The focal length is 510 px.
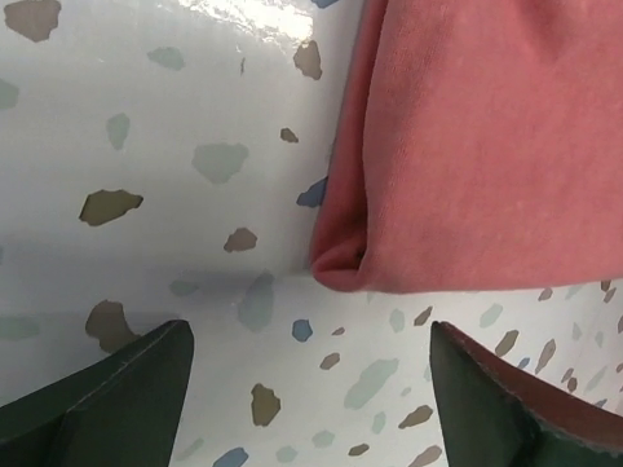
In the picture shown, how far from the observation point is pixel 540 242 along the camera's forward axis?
0.580 ft

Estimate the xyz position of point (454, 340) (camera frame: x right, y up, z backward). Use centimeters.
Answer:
(3.4, -2.6, -11.9)

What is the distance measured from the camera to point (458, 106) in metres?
0.14

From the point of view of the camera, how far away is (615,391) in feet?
1.05

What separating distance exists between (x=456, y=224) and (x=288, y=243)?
2.05 inches

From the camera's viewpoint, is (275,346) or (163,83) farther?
(275,346)

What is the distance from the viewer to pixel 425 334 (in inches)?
8.14

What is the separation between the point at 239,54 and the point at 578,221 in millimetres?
138

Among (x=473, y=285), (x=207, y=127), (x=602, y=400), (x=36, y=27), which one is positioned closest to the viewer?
(x=36, y=27)

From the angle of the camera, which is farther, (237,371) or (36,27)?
(237,371)

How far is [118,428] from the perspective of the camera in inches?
3.80

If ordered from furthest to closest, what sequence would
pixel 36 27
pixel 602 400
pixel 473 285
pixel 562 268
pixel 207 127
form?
pixel 602 400 > pixel 562 268 > pixel 473 285 > pixel 207 127 > pixel 36 27

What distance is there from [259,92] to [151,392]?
0.266ft

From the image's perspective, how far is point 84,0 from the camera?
113 millimetres

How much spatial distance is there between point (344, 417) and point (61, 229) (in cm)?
12.9

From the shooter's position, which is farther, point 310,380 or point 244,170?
point 310,380

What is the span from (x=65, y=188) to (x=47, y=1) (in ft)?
0.13

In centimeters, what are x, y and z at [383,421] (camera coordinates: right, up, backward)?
(3.1, -8.1, -21.3)

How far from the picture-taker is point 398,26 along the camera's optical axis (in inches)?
5.06

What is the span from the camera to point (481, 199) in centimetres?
15.4

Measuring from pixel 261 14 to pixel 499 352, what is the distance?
0.19 meters

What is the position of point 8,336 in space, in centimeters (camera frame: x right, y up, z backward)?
(-7.7, -2.6, -13.0)

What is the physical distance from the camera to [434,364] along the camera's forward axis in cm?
13.8
